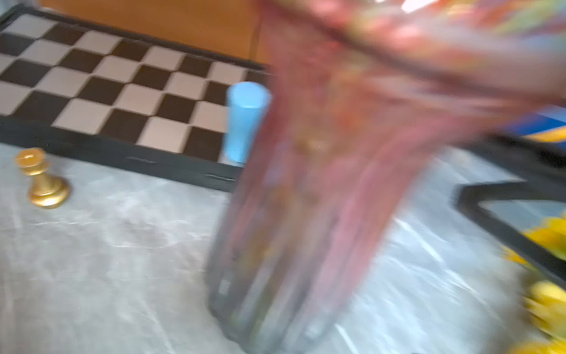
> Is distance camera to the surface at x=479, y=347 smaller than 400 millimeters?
Yes
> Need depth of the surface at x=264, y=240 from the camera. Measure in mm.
134 millimeters
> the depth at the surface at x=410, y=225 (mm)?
313 millimeters
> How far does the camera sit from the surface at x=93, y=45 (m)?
0.318 meters
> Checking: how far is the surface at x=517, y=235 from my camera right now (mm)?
177 millimeters
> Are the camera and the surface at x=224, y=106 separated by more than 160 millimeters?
Yes
